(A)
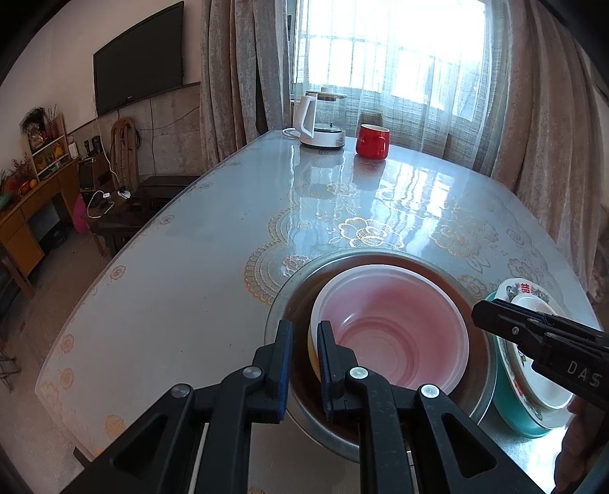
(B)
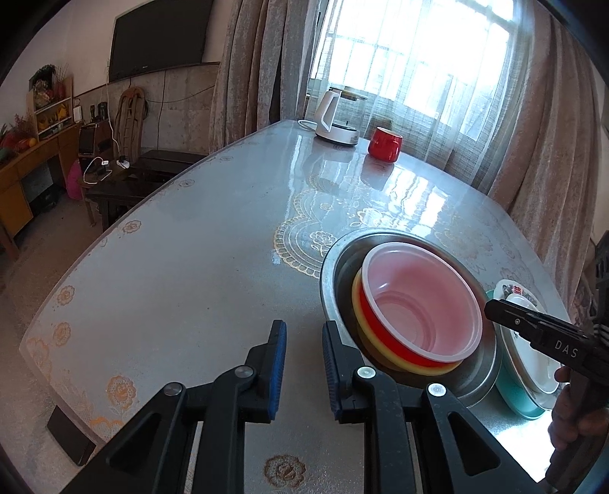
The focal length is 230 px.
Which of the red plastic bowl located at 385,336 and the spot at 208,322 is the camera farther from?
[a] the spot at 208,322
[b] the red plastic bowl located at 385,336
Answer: [a]
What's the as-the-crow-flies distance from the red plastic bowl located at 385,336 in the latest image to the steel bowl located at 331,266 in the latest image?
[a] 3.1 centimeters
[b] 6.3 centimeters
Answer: [b]
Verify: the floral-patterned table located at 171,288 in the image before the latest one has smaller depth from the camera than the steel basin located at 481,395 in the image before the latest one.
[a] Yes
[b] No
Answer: [b]
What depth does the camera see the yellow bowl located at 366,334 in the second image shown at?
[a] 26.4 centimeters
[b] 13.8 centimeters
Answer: [b]
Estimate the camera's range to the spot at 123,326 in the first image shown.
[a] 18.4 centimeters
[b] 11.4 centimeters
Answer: [a]
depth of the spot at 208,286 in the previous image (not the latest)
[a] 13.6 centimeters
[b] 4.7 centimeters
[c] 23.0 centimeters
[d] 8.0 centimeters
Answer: [c]
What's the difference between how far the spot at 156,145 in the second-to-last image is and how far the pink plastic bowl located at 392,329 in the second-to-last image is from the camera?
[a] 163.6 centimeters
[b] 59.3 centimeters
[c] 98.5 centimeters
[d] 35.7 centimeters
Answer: [c]
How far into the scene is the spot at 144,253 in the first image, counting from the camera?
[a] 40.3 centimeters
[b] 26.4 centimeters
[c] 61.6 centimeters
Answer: [b]
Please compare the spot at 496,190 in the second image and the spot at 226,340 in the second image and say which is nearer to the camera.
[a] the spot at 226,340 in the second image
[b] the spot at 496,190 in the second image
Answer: [a]
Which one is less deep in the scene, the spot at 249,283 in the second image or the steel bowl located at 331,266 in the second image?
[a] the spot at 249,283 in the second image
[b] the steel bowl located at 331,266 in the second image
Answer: [b]
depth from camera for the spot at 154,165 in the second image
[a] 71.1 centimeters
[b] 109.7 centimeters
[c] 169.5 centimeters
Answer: [b]
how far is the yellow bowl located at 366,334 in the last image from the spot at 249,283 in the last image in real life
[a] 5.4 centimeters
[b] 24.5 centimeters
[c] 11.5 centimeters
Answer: [c]
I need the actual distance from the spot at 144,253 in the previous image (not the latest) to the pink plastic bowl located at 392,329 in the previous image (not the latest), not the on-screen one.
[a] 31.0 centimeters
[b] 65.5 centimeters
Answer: [a]
